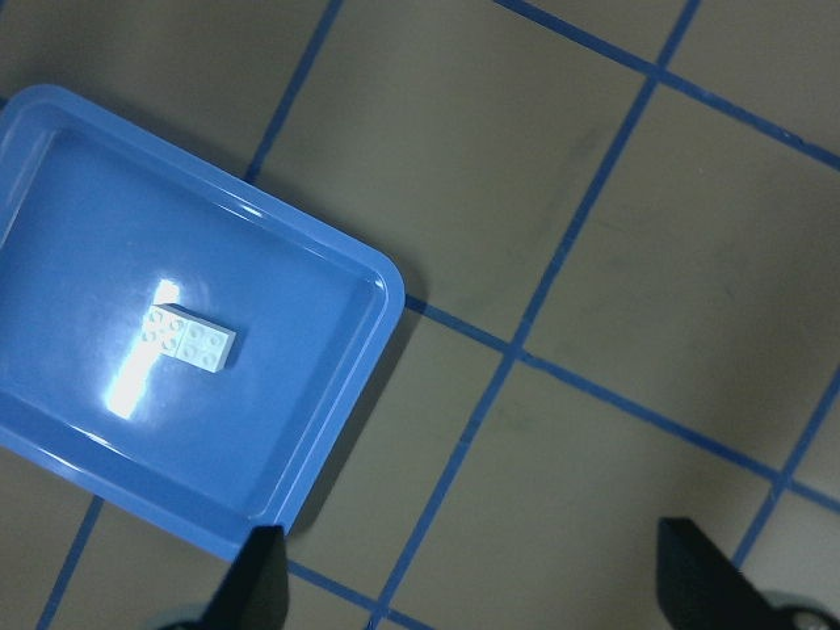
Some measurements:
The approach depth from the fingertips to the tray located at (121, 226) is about 0.33 m.
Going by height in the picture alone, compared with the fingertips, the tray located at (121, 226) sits higher.
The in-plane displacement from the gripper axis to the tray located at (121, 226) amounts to 0.25 m to the left and 0.09 m up.
